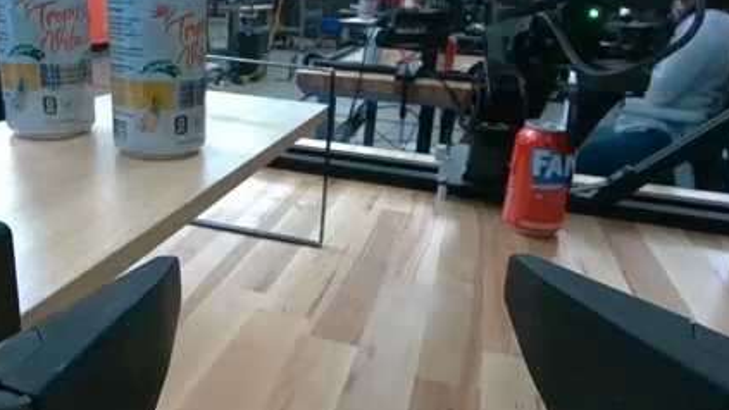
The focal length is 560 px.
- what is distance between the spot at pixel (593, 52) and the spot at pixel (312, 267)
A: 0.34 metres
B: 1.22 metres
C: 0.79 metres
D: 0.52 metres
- A
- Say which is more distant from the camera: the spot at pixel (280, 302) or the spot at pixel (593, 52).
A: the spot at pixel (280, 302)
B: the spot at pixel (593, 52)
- B
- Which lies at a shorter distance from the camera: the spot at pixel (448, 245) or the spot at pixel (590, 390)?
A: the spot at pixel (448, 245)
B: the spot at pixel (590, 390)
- B
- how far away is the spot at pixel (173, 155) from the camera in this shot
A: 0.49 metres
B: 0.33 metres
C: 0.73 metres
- B
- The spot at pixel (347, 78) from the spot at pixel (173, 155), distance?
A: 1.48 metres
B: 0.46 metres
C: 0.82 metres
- A
